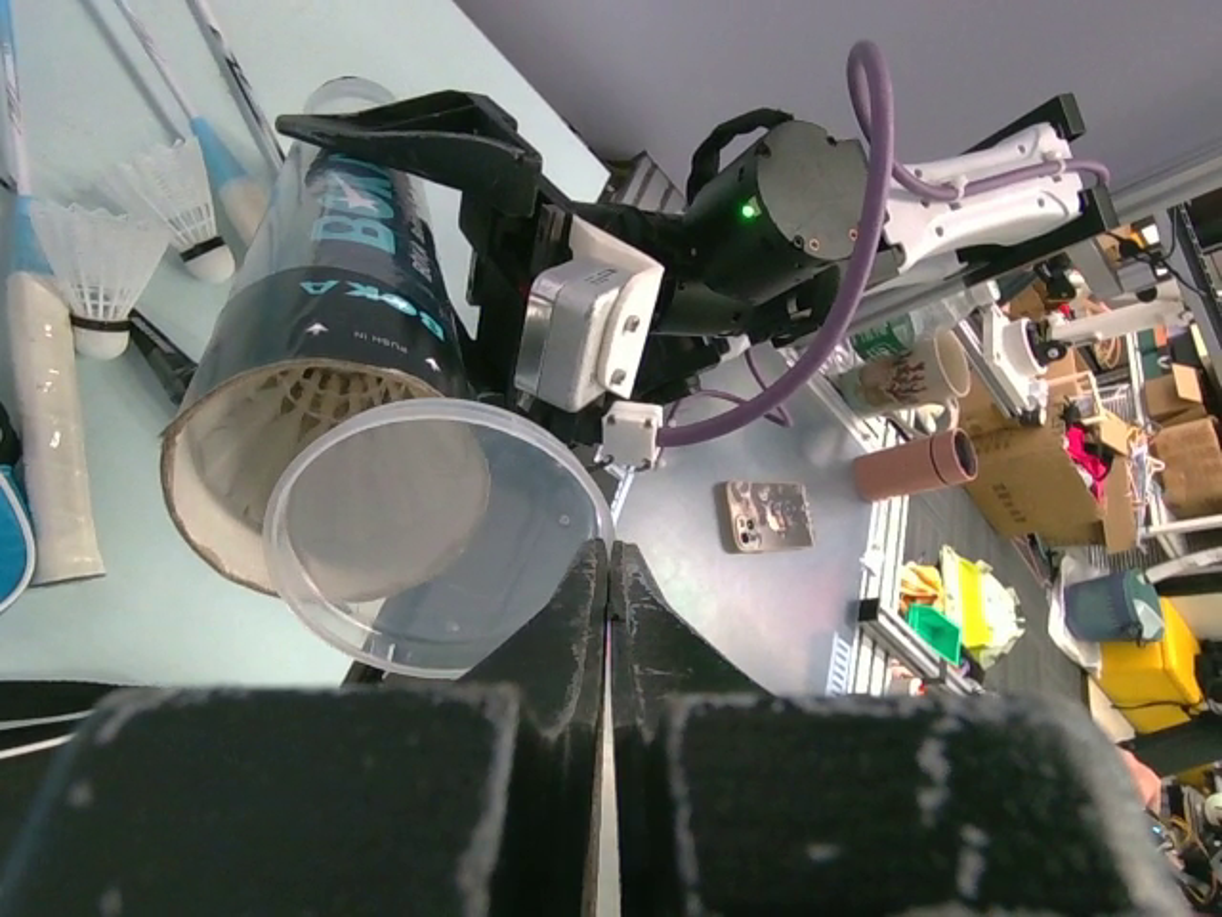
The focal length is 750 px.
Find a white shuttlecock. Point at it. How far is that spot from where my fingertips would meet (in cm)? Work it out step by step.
Where the fingertips would meet: pixel (608, 553), depth: about 14.9 cm
White shuttlecock: pixel (104, 256), depth: about 39.3 cm
Forward = object depth - fingertip depth = 39.3 - 14.9 = 24.4 cm
Right of the fingertips: about -27.2 cm
Down from the fingertips: about -12.8 cm
Total distance = sqrt(forward^2 + right^2 + down^2) = sqrt(24.4^2 + (-27.2)^2 + (-12.8)^2) = 38.7 cm
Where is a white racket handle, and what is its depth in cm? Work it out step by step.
Pixel: (41, 333)
Edges: (40, 281), (69, 580)
Apparent size = sqrt((69 - 40)^2 + (580 - 281)^2) = 300 px
Physical size: about 15.5 cm
Distance = focal length * physical size / apparent size = 750 * 15.5 / 300 = 38.8 cm
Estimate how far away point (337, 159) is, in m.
0.284
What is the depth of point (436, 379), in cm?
16.7
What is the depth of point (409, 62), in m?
0.625
